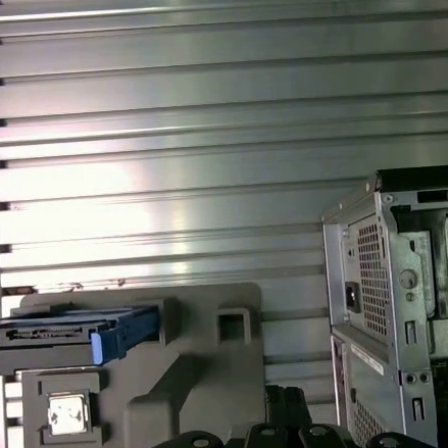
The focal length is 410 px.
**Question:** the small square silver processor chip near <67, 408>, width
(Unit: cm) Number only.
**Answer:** 3.4

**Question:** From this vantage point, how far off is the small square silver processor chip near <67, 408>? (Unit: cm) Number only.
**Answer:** 34.7

